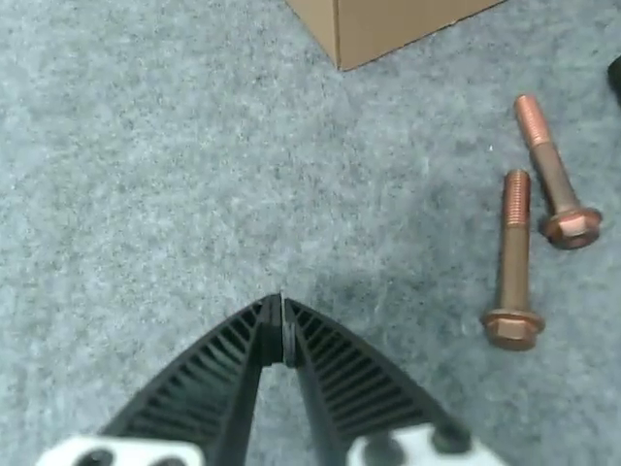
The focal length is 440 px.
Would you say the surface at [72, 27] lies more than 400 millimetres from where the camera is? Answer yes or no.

no

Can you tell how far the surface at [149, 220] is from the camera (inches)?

7.9 inches from the camera.

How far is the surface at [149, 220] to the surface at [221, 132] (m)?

Close to 0.056 metres.

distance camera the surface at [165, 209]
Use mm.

I'd estimate 201 millimetres.

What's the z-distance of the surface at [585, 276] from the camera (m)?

Roughly 0.170 metres from the viewpoint.

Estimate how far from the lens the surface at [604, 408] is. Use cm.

About 15.0 centimetres from the camera.

